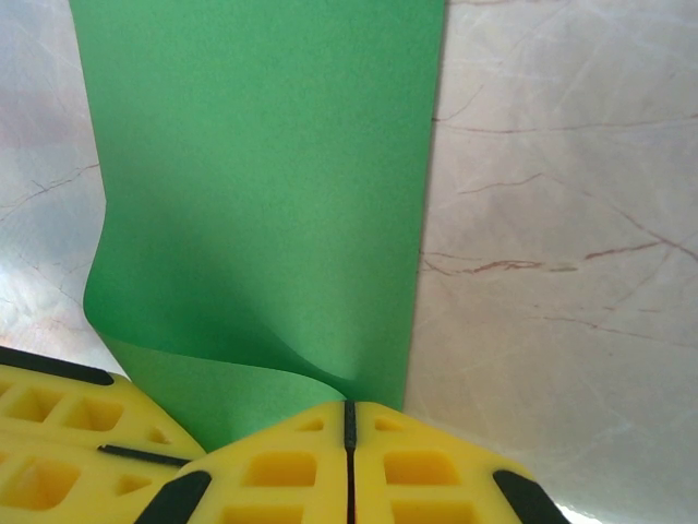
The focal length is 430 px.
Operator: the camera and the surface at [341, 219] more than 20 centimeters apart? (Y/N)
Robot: N
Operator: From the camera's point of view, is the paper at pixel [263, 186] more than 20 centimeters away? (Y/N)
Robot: N
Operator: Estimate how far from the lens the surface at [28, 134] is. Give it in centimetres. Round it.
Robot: 14
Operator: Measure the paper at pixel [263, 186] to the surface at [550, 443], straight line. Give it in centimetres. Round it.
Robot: 8
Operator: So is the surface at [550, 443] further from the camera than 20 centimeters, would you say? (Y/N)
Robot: N
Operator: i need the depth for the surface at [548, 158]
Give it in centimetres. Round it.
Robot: 7
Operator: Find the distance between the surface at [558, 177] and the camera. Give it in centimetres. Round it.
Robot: 7
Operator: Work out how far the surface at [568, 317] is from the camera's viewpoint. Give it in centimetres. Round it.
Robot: 7
